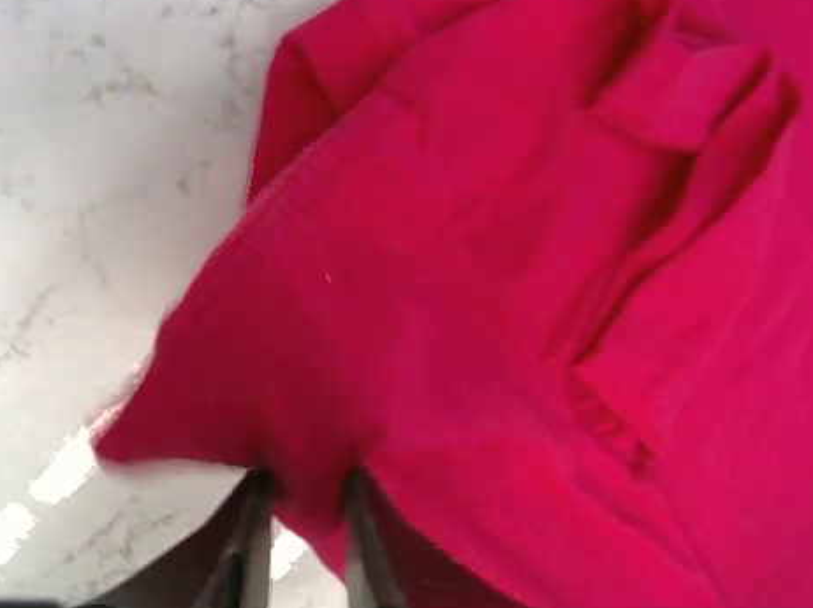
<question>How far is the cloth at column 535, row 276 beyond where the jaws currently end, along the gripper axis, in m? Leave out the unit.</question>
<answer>0.101</answer>
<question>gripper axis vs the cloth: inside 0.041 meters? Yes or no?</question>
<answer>No.</answer>
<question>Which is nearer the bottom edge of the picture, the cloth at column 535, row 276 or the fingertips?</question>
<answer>The fingertips.</answer>
